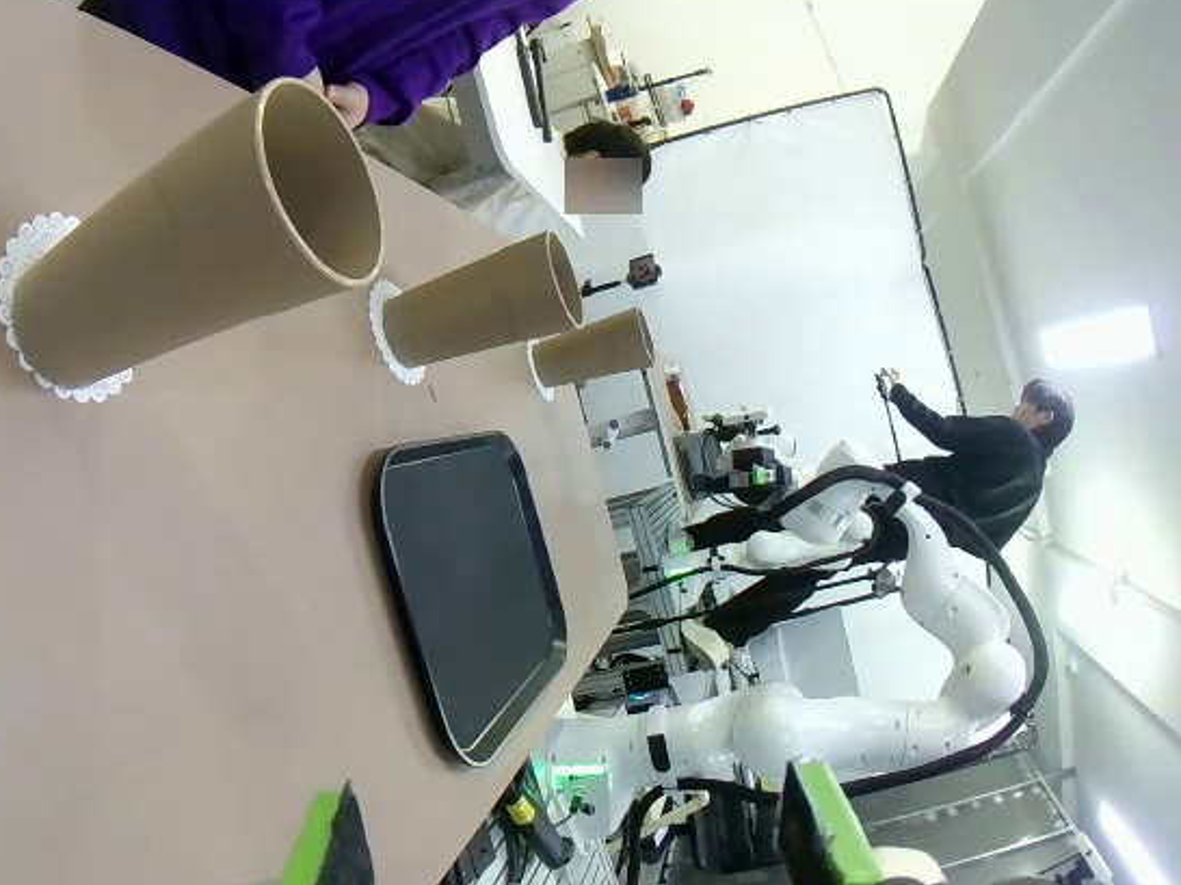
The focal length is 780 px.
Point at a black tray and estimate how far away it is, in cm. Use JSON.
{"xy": [457, 522], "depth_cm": 69.5}
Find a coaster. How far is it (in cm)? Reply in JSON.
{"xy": [409, 375], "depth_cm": 67.6}
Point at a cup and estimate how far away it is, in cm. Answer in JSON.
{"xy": [251, 223], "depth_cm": 22.6}
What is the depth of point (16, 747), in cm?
23.4
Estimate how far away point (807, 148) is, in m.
3.159
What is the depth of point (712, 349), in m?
3.357
